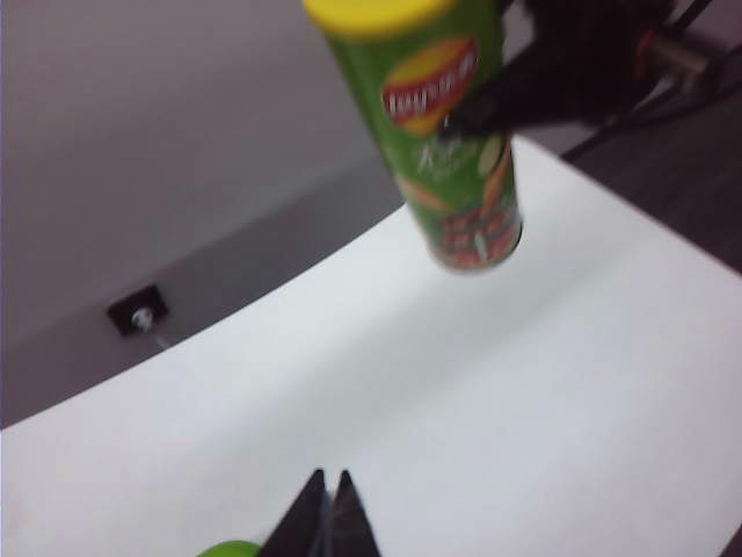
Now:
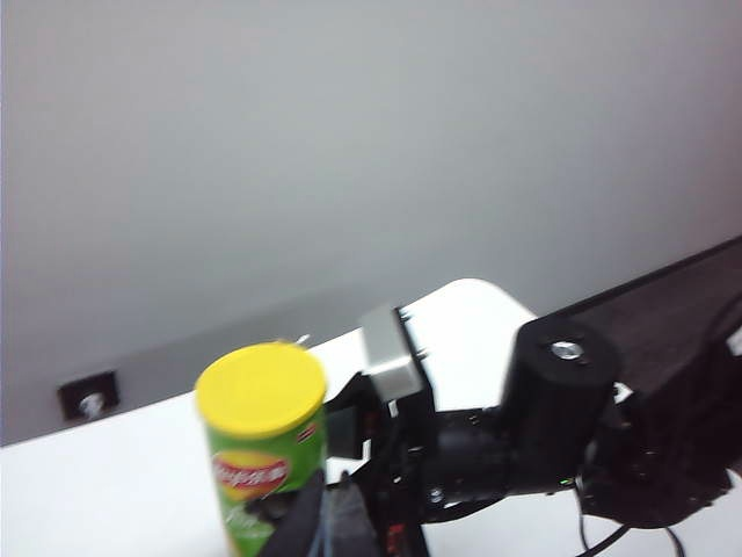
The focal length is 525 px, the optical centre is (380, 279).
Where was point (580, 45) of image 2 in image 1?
out of view
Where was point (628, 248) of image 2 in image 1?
hidden
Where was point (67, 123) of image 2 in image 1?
[23, 44]
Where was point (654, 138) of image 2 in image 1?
out of view
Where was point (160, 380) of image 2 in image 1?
[200, 284]
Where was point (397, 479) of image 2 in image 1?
moved
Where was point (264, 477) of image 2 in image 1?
moved
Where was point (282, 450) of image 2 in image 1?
moved
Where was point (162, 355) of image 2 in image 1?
[196, 262]
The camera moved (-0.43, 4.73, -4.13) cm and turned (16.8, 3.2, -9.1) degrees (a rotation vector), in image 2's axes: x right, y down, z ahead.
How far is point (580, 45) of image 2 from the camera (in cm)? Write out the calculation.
In image 1: out of view, so can't triangulate
Depth ≈ 106.2 cm
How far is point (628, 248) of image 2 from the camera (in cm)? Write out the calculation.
In image 1: hidden, so can't triangulate
Depth ≈ 172.6 cm
